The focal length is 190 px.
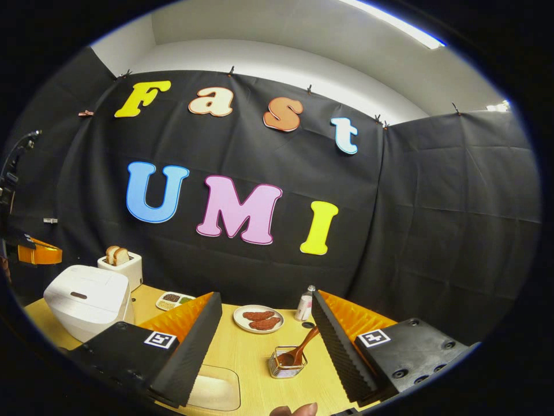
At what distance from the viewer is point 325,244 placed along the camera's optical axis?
96.4 cm

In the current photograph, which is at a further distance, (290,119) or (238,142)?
(290,119)

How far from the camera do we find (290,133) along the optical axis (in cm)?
96.9

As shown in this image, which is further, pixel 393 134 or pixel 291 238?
pixel 393 134

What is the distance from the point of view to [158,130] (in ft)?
2.305

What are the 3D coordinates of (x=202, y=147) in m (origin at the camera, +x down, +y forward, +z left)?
(-0.345, 0.817, 0.364)

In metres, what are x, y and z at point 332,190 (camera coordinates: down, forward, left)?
(-0.108, 1.001, -0.309)

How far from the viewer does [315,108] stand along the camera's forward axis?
3.445 ft

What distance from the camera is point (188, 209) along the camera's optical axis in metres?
0.798

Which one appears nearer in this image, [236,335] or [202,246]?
[236,335]

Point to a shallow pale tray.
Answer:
(213, 389)

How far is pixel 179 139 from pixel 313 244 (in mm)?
912

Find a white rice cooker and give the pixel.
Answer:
[88, 300]

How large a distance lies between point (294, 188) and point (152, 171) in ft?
2.342

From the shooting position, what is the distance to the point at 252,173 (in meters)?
0.877

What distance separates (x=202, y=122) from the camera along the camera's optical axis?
0.810 m

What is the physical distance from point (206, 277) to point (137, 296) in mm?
374

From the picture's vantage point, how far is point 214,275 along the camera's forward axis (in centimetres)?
81.2

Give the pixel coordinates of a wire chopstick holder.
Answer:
(288, 364)

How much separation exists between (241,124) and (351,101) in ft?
3.317
